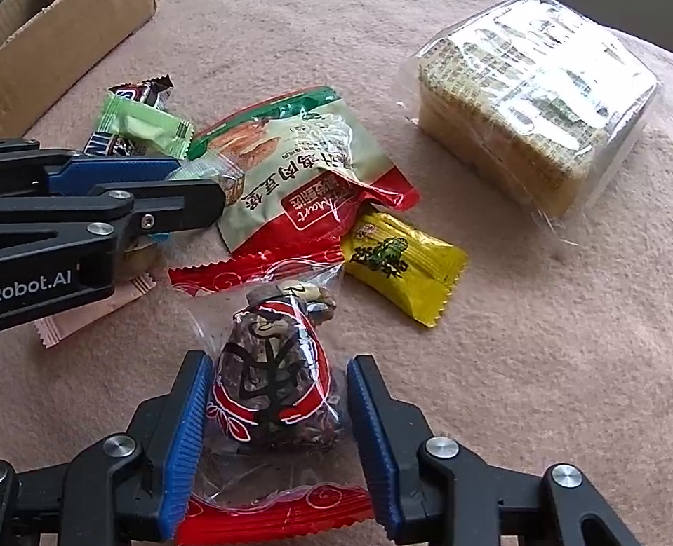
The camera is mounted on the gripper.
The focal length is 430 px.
Prompt: What's the distance from my viewpoint to the surface at 51,19? Measure in millimetres. Digits only.
Response: 190

Prompt: What's the distance from my viewpoint to the surface at 146,538? Measure in millimetres. Digits only.
Response: 60

Prompt: What's the distance from my viewpoint to the surface at 137,15? Measure in millimetres. Digits only.
Response: 260

Prompt: What's the distance from my viewpoint to the surface at 3,268? Measure in millimetres. Digits only.
Response: 73

Prompt: What's the distance from my viewpoint to the surface at 244,151? Measure in millimetres. Digits only.
Response: 170

Prompt: What's the distance from my viewpoint to the surface at 542,48? Measure in millimetres. Digits only.
Response: 148

